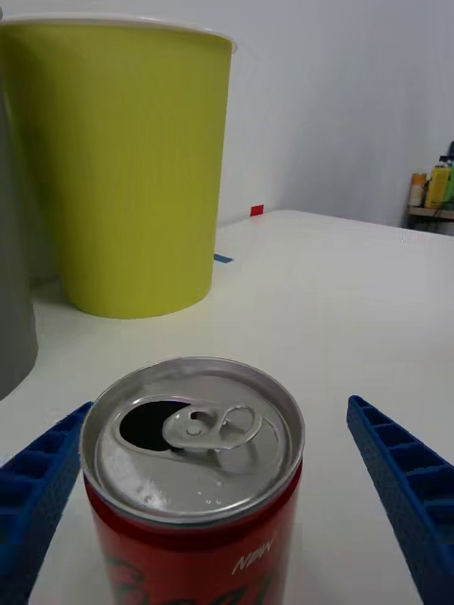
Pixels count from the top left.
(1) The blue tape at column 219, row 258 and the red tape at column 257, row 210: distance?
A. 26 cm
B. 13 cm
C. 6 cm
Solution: A.
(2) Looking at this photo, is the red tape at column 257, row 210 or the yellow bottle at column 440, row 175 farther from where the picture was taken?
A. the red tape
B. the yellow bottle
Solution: B.
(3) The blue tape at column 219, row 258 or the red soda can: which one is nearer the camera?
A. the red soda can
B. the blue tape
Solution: A.
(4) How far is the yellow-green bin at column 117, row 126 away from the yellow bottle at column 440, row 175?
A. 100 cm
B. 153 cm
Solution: B.
